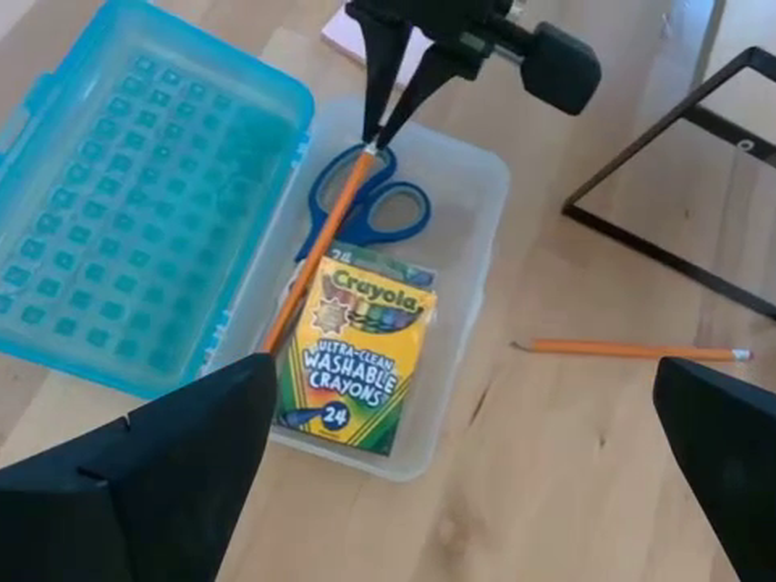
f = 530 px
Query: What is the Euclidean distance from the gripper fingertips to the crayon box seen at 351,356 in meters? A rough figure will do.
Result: about 0.19 meters
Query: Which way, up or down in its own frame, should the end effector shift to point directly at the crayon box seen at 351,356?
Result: down
